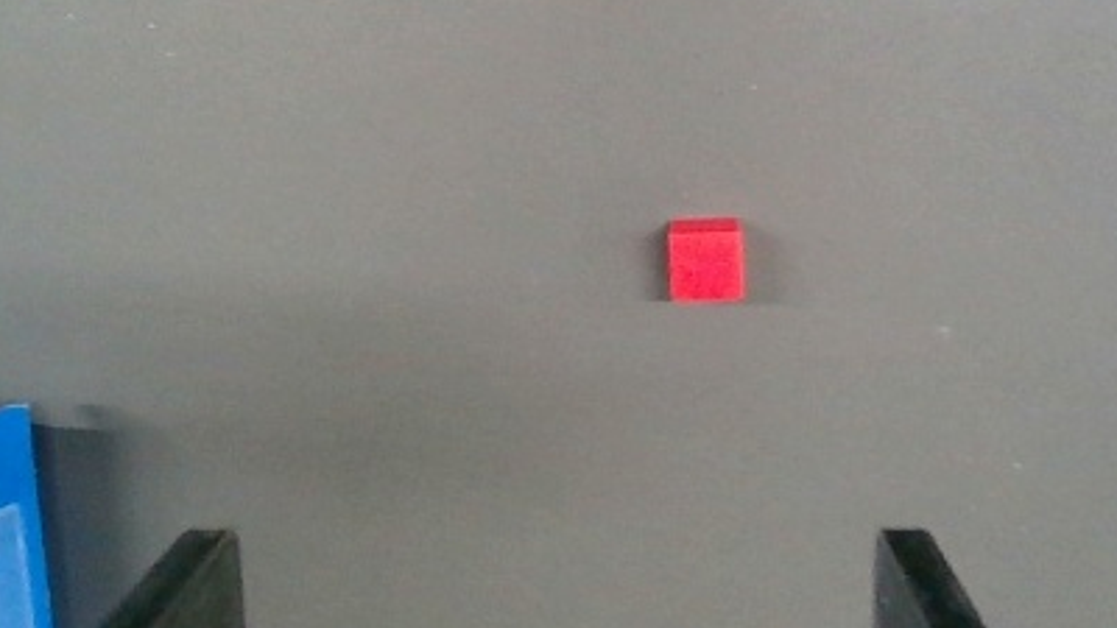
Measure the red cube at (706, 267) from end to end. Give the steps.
True size ~ 4.3 cm
Edge pixels: (706, 219), (706, 302)
Size in pixels = 302 - 219 = 83 px
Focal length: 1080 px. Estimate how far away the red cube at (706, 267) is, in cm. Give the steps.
Distance from the camera = focal length * true size / size in pixels = 1080 * 4.3 / 83 = 56.0 cm
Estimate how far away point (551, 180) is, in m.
0.579
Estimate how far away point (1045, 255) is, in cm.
56.8
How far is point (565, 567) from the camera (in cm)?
60.9
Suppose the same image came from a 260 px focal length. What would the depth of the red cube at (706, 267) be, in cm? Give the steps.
Distance from the camera = focal length * true size / size in pixels = 260 * 4.3 / 83 = 13.5 cm
